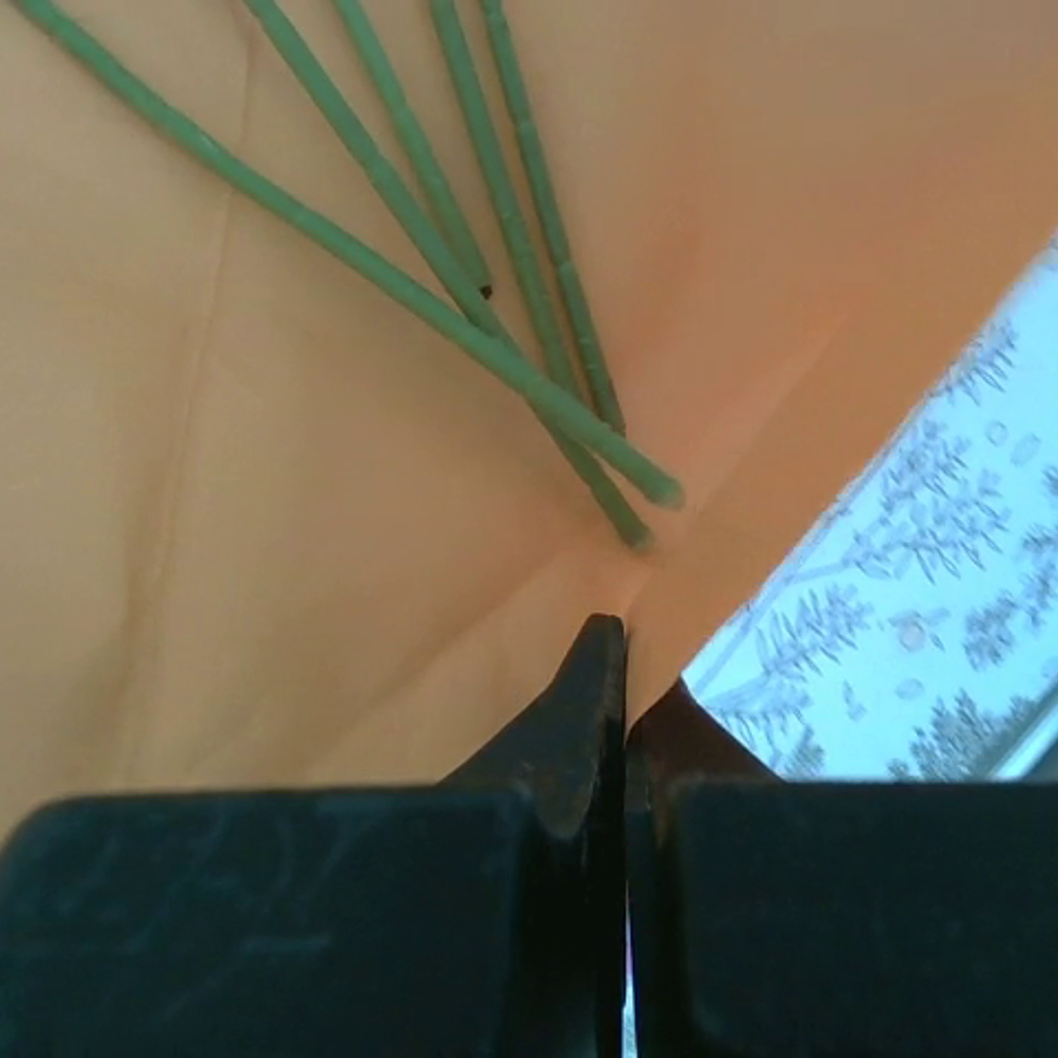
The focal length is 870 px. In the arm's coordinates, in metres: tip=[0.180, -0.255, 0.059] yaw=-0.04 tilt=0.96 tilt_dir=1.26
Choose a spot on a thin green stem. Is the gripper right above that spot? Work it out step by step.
Thin green stem: pixel (501, 42)
Spot straight below the gripper: (552, 623)
Gap right in the image: about -0.014 m
Gap up in the image: about 0.127 m
Image right, in the arm's axes = (cos(yaw), sin(yaw)) = (cos(-0.04), sin(-0.04)) = (0.999, -0.040)
Image up, in the arm's axes = (-sin(yaw), cos(yaw)) = (0.040, 0.999)
Move = gap right * image right + gap up * image up = -0.014 * (0.999, -0.040) + 0.127 * (0.040, 0.999) = (-0.009, 0.127) m
Goal = tip + move = (0.180, -0.255) + (-0.009, 0.127) = (0.171, -0.128) m
Length of the move = sqrt((-0.009)^2 + 0.127^2) = 0.127 m
Lined up (within 0.02 m)? 0.127 >= 0.02, so no
